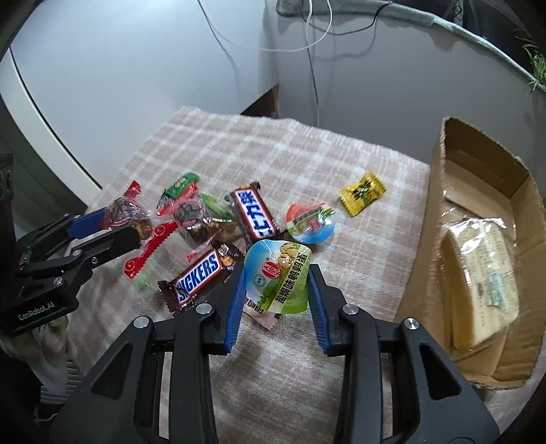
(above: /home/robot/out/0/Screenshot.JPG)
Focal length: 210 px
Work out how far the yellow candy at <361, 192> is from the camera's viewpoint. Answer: That's 18.7cm.
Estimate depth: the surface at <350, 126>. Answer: About 61.8cm from the camera.
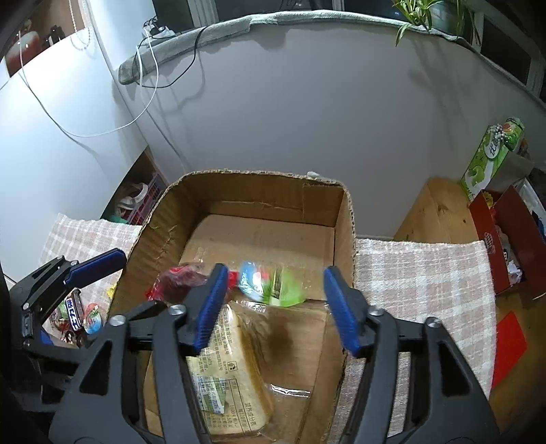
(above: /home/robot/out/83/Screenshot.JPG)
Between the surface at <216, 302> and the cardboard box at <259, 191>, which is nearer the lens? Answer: The surface at <216, 302> sits closer.
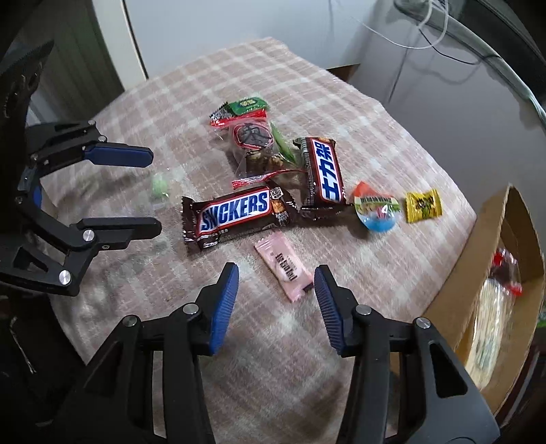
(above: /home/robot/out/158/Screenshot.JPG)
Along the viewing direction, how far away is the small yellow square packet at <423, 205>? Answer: Looks like 15.8cm.
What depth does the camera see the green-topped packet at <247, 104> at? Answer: Depth: 18.8cm.
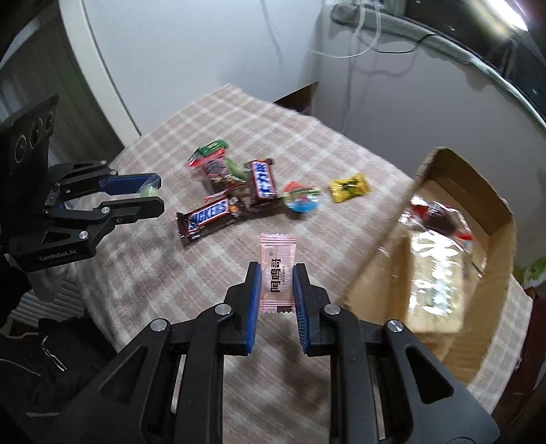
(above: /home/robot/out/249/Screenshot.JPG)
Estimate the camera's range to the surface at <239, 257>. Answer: Its depth is about 21.2cm.
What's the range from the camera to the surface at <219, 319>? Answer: 7.1cm from the camera.
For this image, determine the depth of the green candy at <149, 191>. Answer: It's about 16.6cm away.
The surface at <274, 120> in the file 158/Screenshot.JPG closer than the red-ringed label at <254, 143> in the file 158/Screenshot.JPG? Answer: no
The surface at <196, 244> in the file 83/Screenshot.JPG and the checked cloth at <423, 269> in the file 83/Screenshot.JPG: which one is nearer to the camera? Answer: The checked cloth at <423, 269> in the file 83/Screenshot.JPG sits closer.
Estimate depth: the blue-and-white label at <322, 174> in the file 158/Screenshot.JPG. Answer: Close to 14.8cm.
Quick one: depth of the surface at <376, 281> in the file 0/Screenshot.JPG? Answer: 15.0cm from the camera.
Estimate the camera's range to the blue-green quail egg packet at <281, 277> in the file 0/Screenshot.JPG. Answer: That's 10.8cm.
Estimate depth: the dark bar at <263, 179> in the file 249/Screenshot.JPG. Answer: The depth is 23.7cm.
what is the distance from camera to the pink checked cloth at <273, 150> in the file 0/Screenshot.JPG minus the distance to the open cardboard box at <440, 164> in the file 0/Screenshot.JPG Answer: 10.9cm farther.
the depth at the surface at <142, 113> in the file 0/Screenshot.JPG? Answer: That's 29.5cm.
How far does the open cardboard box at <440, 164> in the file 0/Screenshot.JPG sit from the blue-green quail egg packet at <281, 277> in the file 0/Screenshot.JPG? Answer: About 15.9cm, straight-line.
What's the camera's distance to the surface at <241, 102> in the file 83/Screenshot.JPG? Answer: The surface at <241, 102> in the file 83/Screenshot.JPG sits about 46.5cm away.
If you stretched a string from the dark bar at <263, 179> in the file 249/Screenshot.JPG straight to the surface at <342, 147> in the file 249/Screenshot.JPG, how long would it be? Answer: Somewhere around 13.3cm.
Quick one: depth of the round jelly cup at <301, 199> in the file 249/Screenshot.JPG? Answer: Close to 22.2cm.
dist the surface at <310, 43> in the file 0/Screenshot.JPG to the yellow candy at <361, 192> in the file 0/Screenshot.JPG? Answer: Straight line: 53.6cm.
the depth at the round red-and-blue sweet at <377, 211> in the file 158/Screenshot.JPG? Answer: It's roughly 14.1cm from the lens.
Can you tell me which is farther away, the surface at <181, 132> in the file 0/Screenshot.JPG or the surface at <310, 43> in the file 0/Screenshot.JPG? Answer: It's the surface at <310, 43> in the file 0/Screenshot.JPG.
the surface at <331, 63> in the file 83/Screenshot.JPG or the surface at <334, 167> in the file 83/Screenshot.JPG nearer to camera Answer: The closer one is the surface at <331, 63> in the file 83/Screenshot.JPG.
